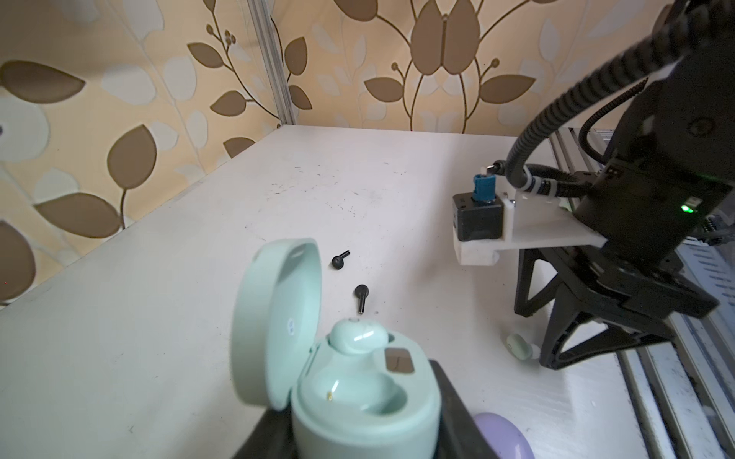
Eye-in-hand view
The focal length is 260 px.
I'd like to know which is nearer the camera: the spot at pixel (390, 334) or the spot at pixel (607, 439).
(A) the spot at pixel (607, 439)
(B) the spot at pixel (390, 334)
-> (B)
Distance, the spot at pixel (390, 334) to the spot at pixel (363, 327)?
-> 1.2 centimetres.
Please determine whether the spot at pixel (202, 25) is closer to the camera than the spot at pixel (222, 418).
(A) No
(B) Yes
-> (A)
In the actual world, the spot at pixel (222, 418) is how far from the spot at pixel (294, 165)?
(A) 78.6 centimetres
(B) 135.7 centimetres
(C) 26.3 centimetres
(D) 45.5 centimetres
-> (D)
